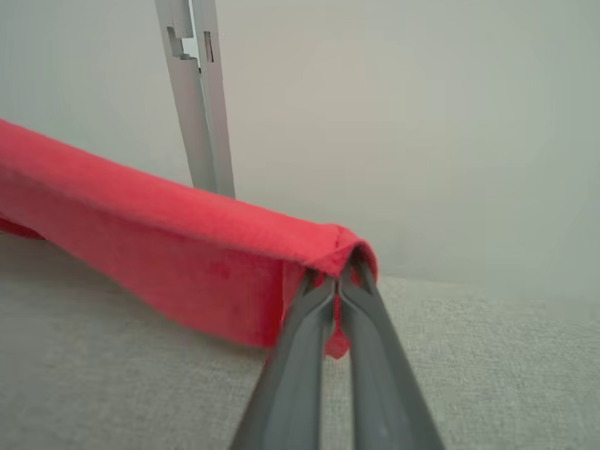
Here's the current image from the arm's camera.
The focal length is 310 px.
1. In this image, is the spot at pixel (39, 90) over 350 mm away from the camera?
Yes.
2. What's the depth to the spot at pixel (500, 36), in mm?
Roughly 340 mm.
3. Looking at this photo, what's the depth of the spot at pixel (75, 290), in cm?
Roughly 24.1 cm.
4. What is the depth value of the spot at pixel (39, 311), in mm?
Roughly 221 mm.
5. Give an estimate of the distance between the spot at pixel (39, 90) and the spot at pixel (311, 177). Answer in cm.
Roughly 44.3 cm.
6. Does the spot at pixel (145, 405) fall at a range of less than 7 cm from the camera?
No.
